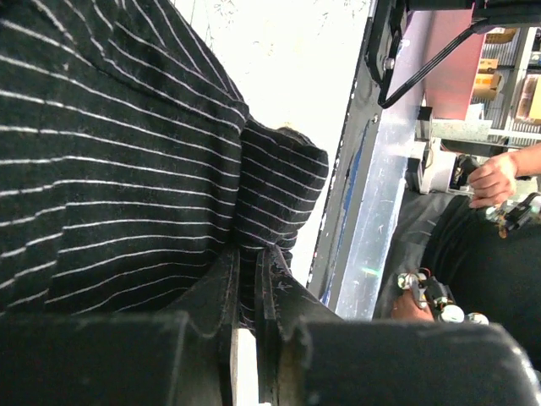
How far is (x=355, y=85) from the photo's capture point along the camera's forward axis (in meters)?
0.310

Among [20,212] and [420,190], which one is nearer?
[20,212]

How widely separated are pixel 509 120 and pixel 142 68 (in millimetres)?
3691

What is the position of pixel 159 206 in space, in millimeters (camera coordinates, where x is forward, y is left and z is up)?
(107, 33, -1)

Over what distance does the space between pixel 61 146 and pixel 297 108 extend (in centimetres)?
15.8

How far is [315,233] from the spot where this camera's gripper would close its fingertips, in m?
0.156

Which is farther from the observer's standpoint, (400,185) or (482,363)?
(400,185)

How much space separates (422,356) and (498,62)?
4.178 m

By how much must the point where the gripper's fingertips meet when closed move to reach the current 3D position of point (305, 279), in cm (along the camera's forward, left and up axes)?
(15.0, -3.6, -4.2)

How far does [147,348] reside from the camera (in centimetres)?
3.1

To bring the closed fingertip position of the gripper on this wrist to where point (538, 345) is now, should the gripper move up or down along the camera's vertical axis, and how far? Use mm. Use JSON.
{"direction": "down", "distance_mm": 301}

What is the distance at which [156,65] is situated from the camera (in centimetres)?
9.4

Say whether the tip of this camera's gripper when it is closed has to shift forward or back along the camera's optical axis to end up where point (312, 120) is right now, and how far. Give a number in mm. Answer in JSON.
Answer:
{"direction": "forward", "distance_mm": 89}

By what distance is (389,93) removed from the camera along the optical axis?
423mm

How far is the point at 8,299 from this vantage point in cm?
6.7

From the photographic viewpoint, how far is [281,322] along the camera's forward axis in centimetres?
6.8

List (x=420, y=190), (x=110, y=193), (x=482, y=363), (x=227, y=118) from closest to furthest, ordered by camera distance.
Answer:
1. (x=482, y=363)
2. (x=110, y=193)
3. (x=227, y=118)
4. (x=420, y=190)

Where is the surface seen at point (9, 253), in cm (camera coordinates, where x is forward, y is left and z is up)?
(6.5, 4.8, -0.9)

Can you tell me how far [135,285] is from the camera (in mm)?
104

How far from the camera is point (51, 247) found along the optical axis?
7.4cm

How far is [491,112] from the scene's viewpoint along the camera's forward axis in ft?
10.975

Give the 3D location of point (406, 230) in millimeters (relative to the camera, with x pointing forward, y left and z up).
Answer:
(980, -361, -73)

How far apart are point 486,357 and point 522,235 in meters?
1.022

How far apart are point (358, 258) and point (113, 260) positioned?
1.374 ft

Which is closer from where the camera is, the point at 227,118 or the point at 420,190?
the point at 227,118

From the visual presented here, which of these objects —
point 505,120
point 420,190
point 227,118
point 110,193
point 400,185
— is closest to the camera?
point 110,193

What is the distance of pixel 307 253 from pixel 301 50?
5.94 inches
